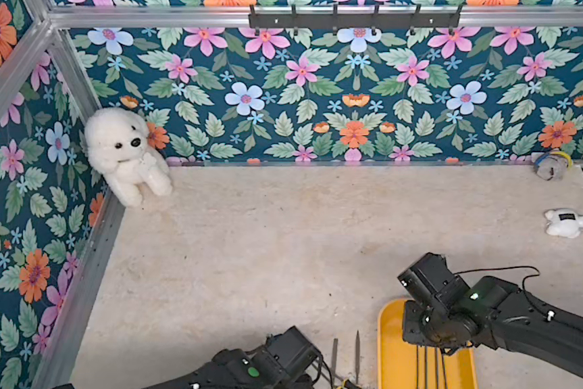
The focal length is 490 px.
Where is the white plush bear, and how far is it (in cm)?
(130, 166), 108.8 cm
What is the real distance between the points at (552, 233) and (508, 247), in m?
0.105
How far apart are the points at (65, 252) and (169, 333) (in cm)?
31.9
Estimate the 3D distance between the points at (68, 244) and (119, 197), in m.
0.146
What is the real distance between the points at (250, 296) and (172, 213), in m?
0.293
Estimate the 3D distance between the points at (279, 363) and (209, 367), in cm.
10.9
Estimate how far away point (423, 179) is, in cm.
121.4
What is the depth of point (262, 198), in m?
1.167
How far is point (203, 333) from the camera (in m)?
0.956
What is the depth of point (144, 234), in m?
1.112
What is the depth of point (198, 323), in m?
0.963
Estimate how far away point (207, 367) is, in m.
0.599
